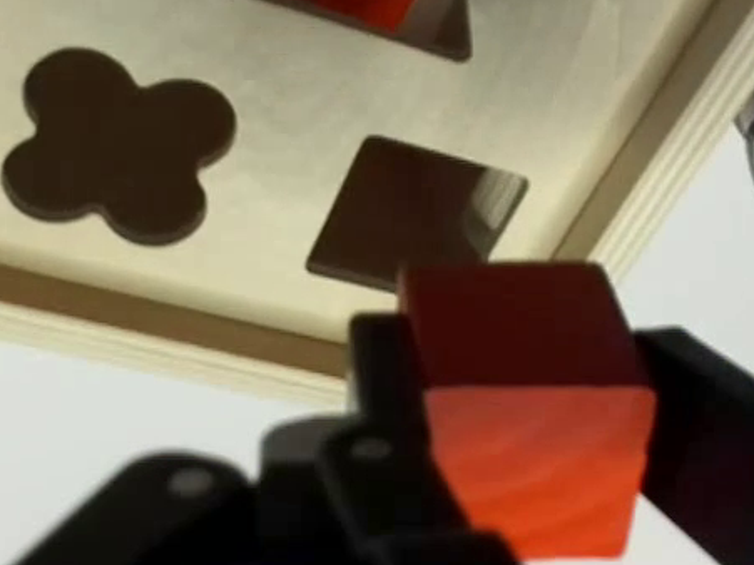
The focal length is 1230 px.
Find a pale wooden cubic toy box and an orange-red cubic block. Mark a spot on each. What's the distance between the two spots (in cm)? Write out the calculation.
Pale wooden cubic toy box: pixel (296, 101), depth: about 21.9 cm
Orange-red cubic block: pixel (539, 472), depth: about 15.7 cm
Offset across the image: about 6.4 cm
Depth offset = 21.9 - 15.7 = 6.2 cm
Distance = sqrt(offset across the image^2 + depth offset^2) = sqrt(6.4^2 + 6.2^2) = 8.9 cm
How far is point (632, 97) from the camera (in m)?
0.23
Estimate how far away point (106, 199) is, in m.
0.23
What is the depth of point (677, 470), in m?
0.15
